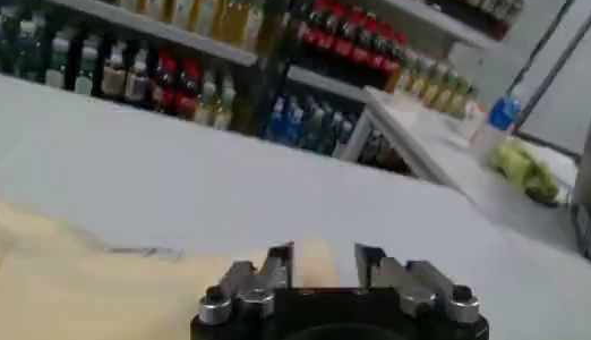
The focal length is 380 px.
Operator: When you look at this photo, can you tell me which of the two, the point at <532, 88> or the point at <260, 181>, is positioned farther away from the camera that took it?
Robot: the point at <532, 88>
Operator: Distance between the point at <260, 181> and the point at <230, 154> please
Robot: 6.1 cm
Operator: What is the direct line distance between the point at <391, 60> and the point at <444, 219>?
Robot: 95.9 cm
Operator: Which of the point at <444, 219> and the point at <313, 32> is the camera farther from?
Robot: the point at <313, 32>
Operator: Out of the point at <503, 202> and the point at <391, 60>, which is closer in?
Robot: the point at <503, 202>
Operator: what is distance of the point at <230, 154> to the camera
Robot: 48.5 cm
